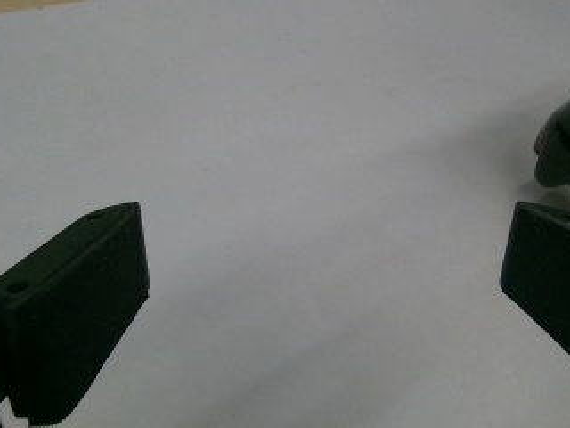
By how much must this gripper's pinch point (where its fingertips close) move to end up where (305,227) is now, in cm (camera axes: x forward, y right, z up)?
(11.2, -0.2, -0.6)

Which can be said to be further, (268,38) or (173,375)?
(268,38)

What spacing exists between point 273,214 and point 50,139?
0.147m

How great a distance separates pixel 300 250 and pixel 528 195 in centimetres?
16.4

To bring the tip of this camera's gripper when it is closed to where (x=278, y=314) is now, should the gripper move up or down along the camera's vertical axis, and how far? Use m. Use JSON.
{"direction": "down", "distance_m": 0.048}

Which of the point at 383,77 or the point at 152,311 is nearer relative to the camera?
the point at 152,311

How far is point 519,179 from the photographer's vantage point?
10.31 inches

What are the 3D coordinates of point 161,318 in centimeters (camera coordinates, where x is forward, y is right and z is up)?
(18.6, -5.9, -5.0)

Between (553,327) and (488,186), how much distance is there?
19.5 cm

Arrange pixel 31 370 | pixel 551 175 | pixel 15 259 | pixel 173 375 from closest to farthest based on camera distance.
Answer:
pixel 31 370, pixel 173 375, pixel 15 259, pixel 551 175

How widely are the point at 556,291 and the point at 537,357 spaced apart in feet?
0.461

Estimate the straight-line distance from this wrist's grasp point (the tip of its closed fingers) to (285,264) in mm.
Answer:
101

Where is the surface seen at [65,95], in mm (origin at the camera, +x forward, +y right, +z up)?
(269, -150, 81)

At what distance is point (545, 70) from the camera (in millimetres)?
345

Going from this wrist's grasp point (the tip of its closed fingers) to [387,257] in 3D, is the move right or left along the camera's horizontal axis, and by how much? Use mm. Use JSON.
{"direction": "right", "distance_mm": 44}

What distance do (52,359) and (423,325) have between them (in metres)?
0.173

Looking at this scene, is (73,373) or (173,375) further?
(173,375)

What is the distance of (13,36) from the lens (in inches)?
11.86

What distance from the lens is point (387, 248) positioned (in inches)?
8.64

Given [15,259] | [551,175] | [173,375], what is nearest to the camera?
[173,375]

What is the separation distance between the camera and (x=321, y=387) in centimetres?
17.3

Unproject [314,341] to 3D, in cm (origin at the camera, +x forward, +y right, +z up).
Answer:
(18.6, 1.4, -6.1)

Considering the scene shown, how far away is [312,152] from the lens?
258 mm

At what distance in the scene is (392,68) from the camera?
12.71 inches

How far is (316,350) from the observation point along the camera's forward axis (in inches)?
7.21

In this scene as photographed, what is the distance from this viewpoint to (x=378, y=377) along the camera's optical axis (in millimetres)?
178

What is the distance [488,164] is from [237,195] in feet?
0.581
